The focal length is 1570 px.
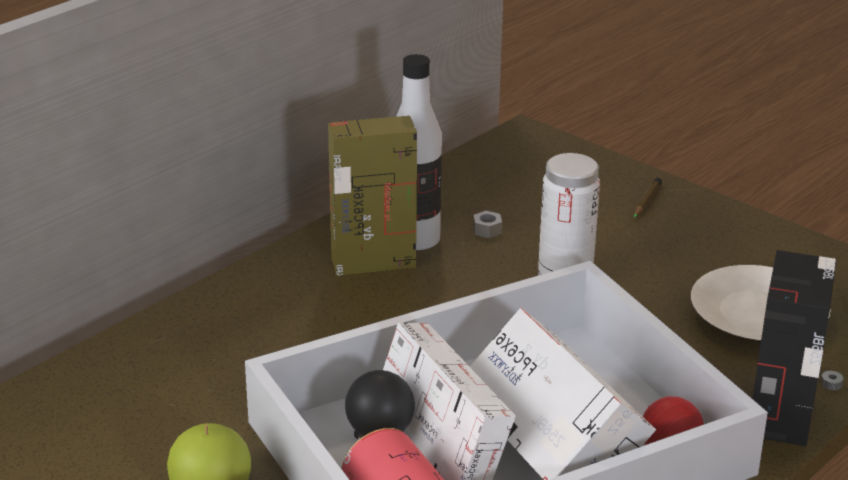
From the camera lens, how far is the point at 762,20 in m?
4.10

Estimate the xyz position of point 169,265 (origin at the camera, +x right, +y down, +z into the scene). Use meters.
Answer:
(-0.293, 0.029, 1.814)

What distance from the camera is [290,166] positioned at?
75.24 inches

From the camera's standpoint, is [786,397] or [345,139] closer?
[786,397]

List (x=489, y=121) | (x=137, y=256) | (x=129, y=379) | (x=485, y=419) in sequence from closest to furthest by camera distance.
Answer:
(x=485, y=419) → (x=129, y=379) → (x=137, y=256) → (x=489, y=121)

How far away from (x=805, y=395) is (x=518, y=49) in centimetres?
249.8

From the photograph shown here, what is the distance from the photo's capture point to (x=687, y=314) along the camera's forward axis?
5.709ft

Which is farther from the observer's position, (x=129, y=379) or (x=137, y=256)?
(x=137, y=256)

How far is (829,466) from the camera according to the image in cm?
254.9

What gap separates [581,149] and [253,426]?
2.312ft

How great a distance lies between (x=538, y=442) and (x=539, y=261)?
1.197 ft

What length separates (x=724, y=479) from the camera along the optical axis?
1484 mm

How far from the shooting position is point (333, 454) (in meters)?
1.52

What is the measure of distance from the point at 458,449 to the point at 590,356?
273mm

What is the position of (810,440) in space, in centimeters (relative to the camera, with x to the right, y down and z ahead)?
(38.1, 19.8, 155.2)

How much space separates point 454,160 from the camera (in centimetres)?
204.1

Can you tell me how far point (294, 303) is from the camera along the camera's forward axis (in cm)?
175.2

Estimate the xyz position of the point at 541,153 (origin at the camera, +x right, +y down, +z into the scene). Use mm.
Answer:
(154, -113, 2060)

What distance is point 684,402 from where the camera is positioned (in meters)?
1.50

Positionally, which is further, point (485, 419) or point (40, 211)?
point (40, 211)

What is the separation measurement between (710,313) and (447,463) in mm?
412

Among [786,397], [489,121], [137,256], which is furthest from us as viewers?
[489,121]

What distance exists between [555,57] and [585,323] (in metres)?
2.25
